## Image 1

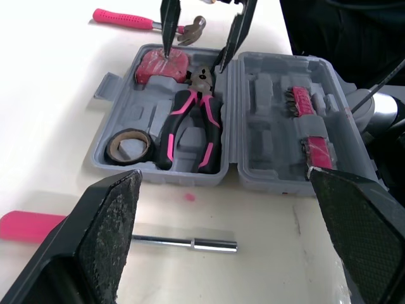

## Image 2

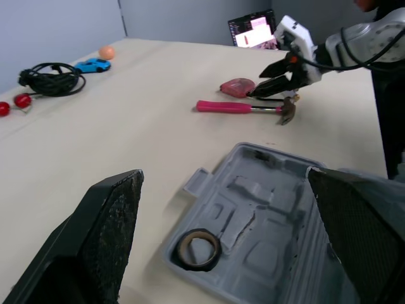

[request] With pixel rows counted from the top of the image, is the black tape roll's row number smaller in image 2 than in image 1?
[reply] no
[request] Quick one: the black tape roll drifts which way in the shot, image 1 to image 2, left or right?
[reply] right
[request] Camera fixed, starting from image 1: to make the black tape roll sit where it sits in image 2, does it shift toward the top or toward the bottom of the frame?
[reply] toward the bottom
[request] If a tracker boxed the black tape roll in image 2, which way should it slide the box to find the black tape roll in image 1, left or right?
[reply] left
